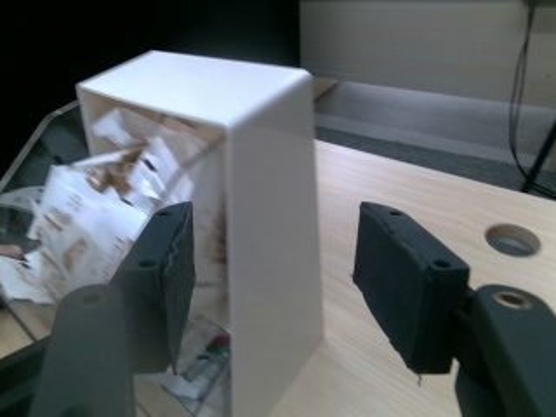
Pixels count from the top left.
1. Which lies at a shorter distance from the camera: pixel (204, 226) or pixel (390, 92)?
Pixel (204, 226).
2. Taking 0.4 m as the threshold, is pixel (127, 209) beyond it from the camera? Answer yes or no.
No.
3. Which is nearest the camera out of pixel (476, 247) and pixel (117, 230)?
Pixel (117, 230).
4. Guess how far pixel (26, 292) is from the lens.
Approximately 0.185 m.
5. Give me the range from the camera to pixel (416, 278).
Approximately 0.077 m.
